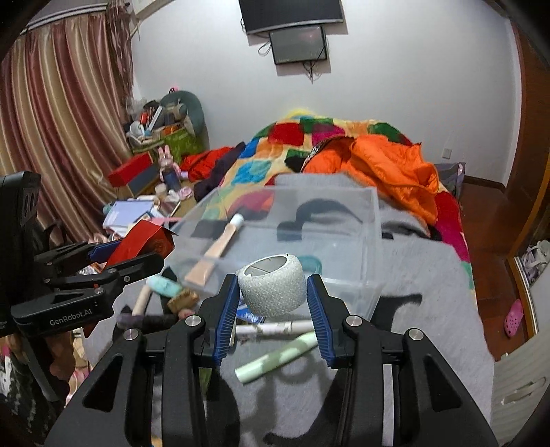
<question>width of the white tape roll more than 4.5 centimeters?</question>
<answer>Nope.</answer>
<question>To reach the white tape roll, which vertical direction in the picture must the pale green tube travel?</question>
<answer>up</answer>
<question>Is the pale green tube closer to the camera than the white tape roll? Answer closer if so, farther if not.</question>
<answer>farther</answer>
